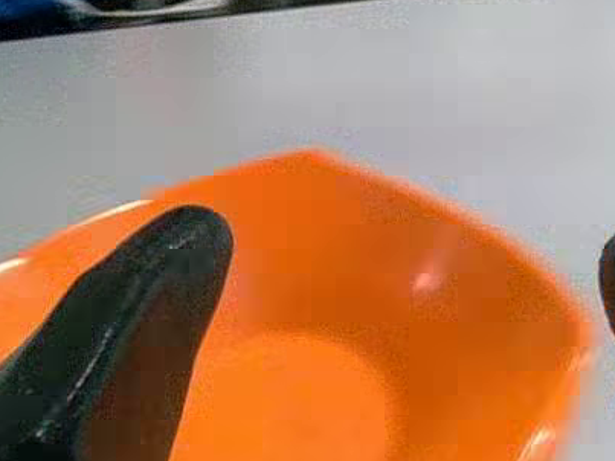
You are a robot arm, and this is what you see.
Please estimate how far pixel (103,359) lies from the orange bowl at pixel (330,399). Give it in mm.
173 mm

Work out how far the orange bowl at pixel (330,399) is from the camera's viewpoint. Give it in mm.
230 mm

Can you tell me which is farther away, pixel (354,205) or pixel (125,454)?
Pixel (354,205)

Need the camera-distance difference: pixel (327,167) minus pixel (41,330). Give it in mm.
191 mm

